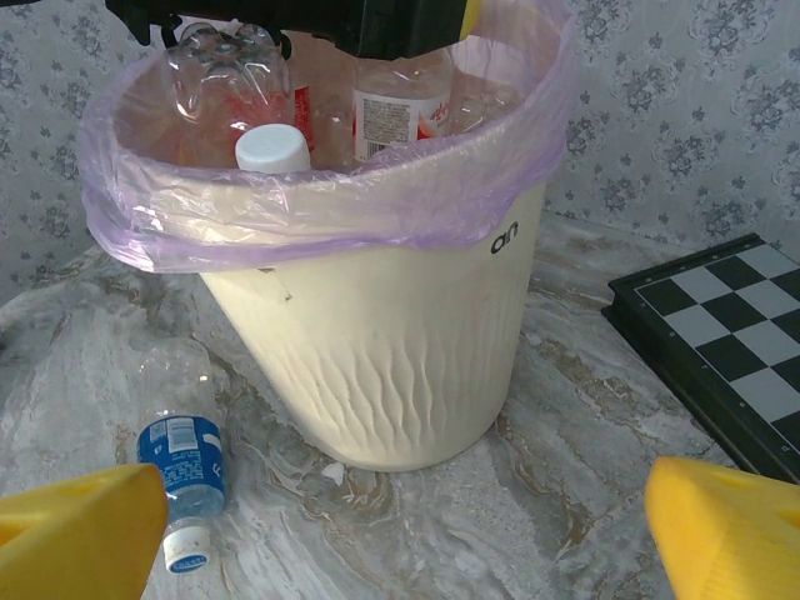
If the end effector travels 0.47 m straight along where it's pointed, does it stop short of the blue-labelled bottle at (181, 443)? no
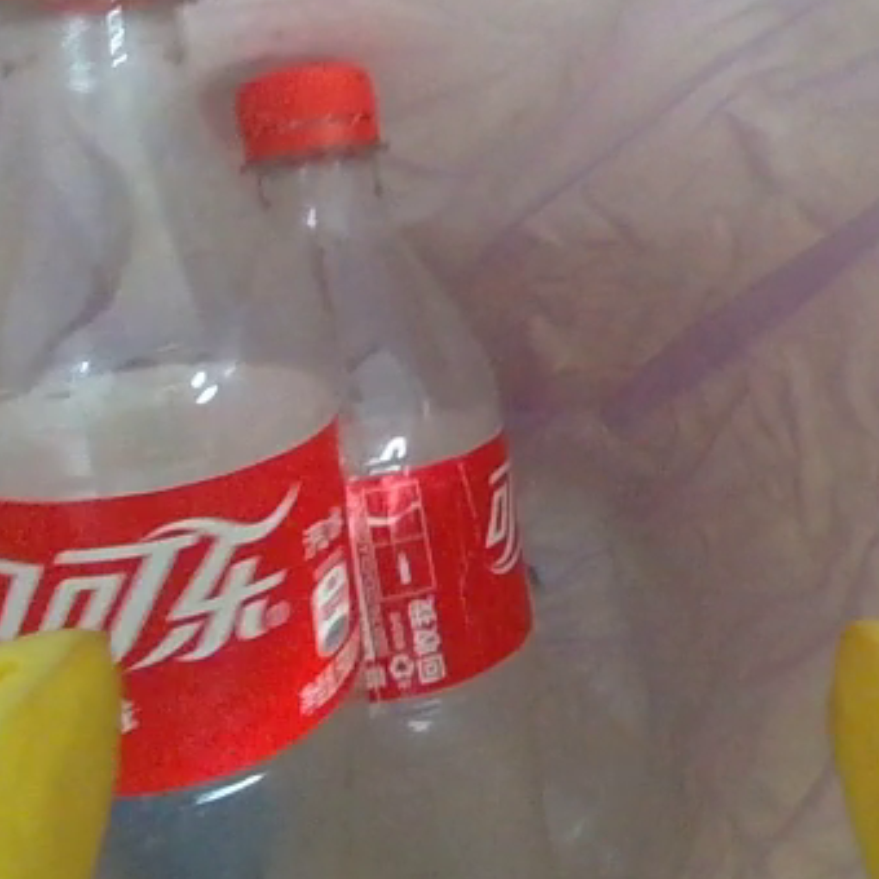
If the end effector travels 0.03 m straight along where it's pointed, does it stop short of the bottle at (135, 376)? yes
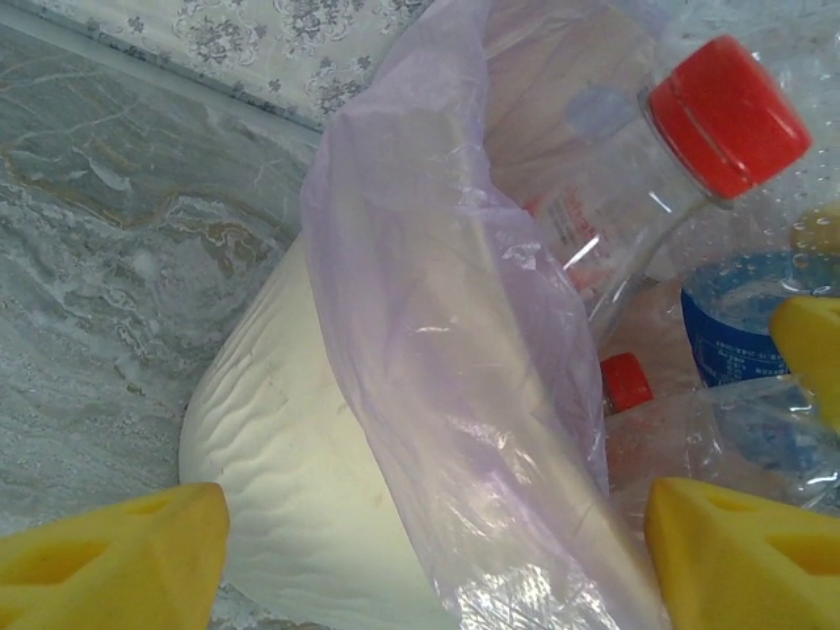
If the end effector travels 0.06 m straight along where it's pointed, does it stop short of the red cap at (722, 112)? no
